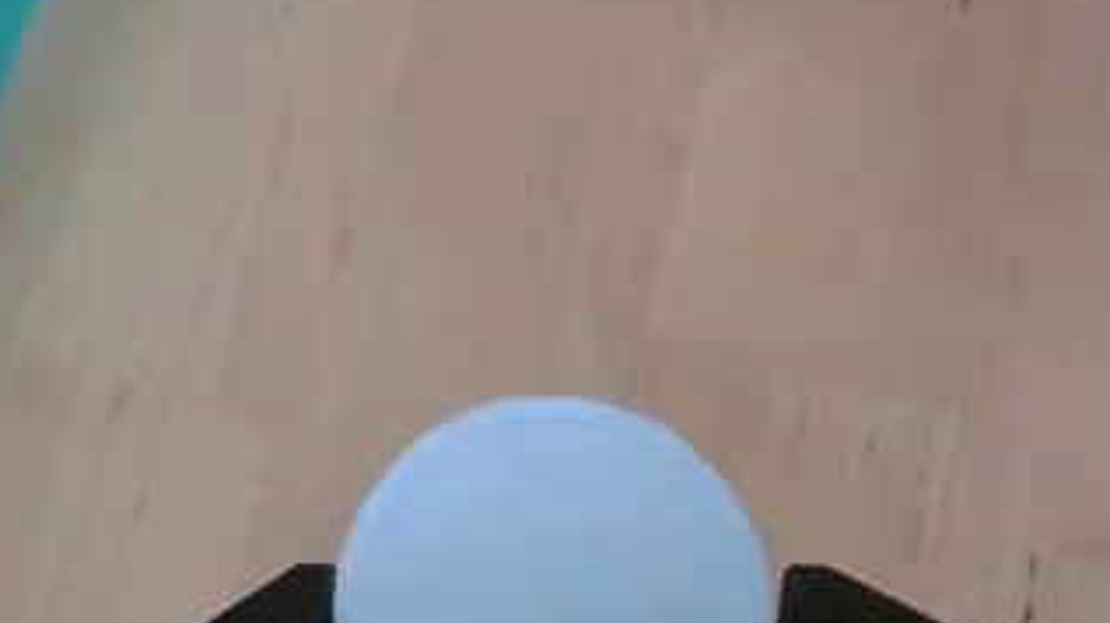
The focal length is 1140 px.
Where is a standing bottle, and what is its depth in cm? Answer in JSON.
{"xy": [551, 610], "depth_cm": 9.7}
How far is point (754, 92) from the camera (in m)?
0.184
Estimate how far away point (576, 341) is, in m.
0.174
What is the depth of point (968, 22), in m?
0.186
